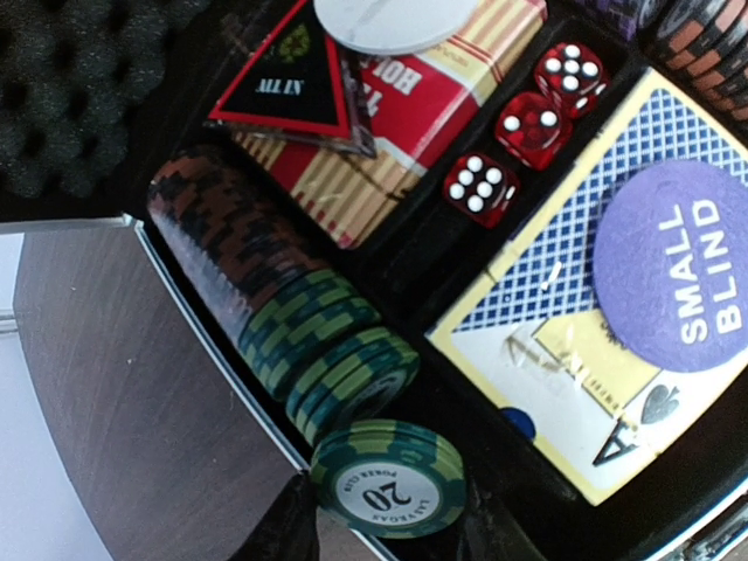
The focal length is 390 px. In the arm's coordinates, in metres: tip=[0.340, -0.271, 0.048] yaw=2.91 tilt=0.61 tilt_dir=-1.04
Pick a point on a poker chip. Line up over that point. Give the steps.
Poker chip: pixel (390, 479)
Going straight down, the gripper lands at: (388, 496)
Gap right in the image: about 0.005 m
Gap up in the image: about 0.010 m
Image right, in the arm's axes = (cos(yaw), sin(yaw)) = (cos(2.91), sin(2.91)) = (-0.973, 0.230)
Image up, in the arm's axes = (-sin(yaw), cos(yaw)) = (-0.230, -0.973)
Move = gap right * image right + gap up * image up = 0.005 * (-0.973, 0.230) + 0.010 * (-0.230, -0.973) = (-0.007, -0.009) m
New position = tip + move = (0.340, -0.271) + (-0.007, -0.009) = (0.333, -0.280) m
Length of the move = sqrt((-0.007)^2 + (-0.009)^2) = 0.011 m
Already lined up (within 0.02 m)? 0.011 < 0.02, so yes
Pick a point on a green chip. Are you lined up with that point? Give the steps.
Green chip: pixel (344, 351)
Going straight down, the gripper lands at: (388, 496)
Gap right in the image: about -0.010 m
Gap up in the image: about 0.039 m
Image right, in the arm's axes = (cos(yaw), sin(yaw)) = (cos(2.91), sin(2.91)) = (-0.973, 0.230)
Image up, in the arm's axes = (-sin(yaw), cos(yaw)) = (-0.230, -0.973)
Move = gap right * image right + gap up * image up = -0.010 * (-0.973, 0.230) + 0.039 * (-0.230, -0.973) = (0.001, -0.040) m
New position = tip + move = (0.340, -0.271) + (0.001, -0.040) = (0.341, -0.311) m
Length of the move = sqrt(0.001^2 + (-0.040)^2) = 0.040 m
Lined up (within 0.02 m)? 0.040 >= 0.02, so no
